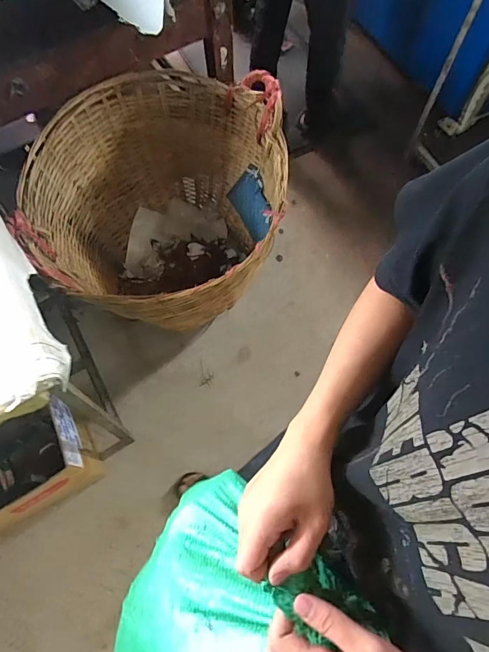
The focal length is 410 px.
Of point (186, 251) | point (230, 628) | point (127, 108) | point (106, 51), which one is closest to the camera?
point (230, 628)

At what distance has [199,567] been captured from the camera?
485 millimetres

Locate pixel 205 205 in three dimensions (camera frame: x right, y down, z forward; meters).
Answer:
(-0.163, -0.488, 1.686)

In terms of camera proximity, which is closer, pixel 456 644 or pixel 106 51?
pixel 456 644

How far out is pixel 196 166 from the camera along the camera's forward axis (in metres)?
1.545

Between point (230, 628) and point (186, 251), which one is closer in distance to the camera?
point (230, 628)

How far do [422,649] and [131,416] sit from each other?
125.2 centimetres

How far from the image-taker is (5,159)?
131.2 centimetres

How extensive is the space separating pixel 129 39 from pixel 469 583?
1.395 m

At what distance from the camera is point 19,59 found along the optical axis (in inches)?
41.93

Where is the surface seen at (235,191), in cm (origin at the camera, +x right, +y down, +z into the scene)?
(-3.4, -48.1, 149.6)

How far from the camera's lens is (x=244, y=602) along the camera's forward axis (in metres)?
0.430

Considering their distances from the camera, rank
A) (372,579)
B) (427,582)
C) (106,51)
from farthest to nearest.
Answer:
(106,51) > (372,579) > (427,582)

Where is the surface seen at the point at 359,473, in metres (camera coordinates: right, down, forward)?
(0.098, 0.127, 0.355)

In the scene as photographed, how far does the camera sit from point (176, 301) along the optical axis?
3.359ft

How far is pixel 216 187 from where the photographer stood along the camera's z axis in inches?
63.18

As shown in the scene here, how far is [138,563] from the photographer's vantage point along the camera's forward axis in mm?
1257

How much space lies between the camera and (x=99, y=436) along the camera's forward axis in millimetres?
1401

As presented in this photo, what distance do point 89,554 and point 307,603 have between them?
117.6 centimetres

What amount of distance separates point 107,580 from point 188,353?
76.8 centimetres

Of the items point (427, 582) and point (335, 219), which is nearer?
point (427, 582)

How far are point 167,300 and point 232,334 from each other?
1.843 feet

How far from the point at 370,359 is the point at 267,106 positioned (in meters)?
0.928
